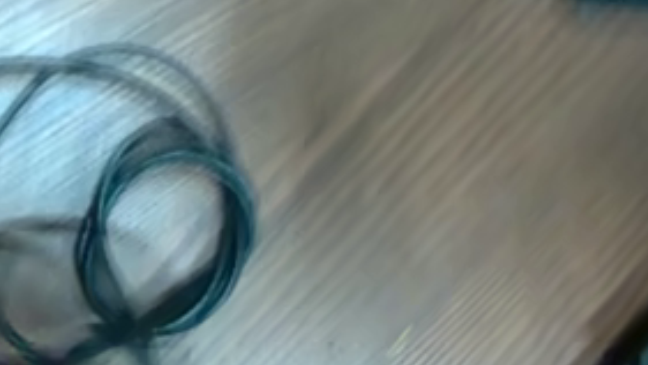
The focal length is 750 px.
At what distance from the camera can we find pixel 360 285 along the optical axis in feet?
1.28

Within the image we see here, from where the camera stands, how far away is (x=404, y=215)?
0.40m

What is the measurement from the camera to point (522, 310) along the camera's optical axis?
1.400 ft

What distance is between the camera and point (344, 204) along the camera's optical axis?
15.33 inches

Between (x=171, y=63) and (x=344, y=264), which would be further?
(x=344, y=264)

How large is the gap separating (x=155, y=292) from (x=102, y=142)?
0.07m

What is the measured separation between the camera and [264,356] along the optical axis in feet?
1.20

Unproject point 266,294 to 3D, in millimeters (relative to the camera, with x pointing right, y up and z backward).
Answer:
(-29, -55, -369)

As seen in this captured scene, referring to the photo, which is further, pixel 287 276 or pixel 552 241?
pixel 552 241

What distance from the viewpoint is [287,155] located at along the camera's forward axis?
379 mm

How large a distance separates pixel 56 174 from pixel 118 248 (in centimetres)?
4.5

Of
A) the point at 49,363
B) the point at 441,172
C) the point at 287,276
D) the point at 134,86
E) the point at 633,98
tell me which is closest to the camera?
the point at 49,363

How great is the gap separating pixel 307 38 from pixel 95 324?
0.581 ft

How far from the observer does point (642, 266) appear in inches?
18.17

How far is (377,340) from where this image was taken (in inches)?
15.38

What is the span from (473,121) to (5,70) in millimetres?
247

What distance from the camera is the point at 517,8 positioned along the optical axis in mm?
441

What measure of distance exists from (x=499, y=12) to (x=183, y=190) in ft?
0.69

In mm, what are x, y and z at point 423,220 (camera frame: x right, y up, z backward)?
(51, -20, -406)

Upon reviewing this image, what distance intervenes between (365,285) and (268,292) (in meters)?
0.05

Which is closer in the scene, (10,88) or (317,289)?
(10,88)

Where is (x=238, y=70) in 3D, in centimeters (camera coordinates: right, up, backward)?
(-4.3, 5.6, -37.2)

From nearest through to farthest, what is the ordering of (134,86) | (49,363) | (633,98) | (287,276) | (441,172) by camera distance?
(49,363), (134,86), (287,276), (441,172), (633,98)
